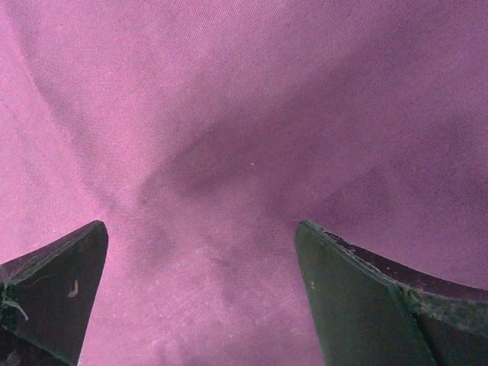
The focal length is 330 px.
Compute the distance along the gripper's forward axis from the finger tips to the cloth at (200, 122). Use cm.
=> 4.0 cm in the pointing direction.
